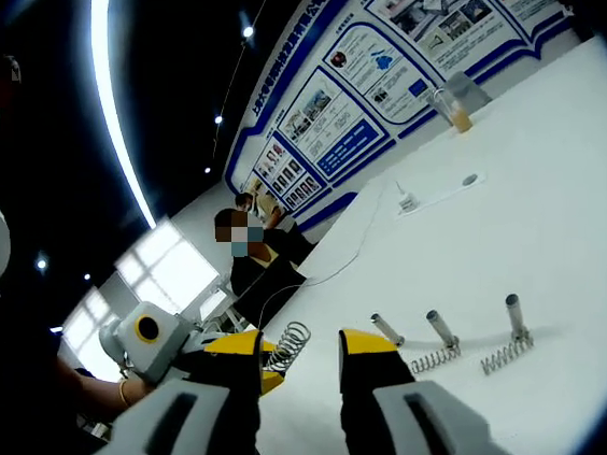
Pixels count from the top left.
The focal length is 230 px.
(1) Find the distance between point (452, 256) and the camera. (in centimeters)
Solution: 28.1
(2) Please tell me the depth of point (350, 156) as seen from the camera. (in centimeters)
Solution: 263.0
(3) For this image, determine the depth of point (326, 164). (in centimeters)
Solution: 292.8
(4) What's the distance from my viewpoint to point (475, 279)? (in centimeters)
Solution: 21.3
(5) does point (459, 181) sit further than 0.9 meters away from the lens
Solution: no
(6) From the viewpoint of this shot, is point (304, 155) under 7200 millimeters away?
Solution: yes
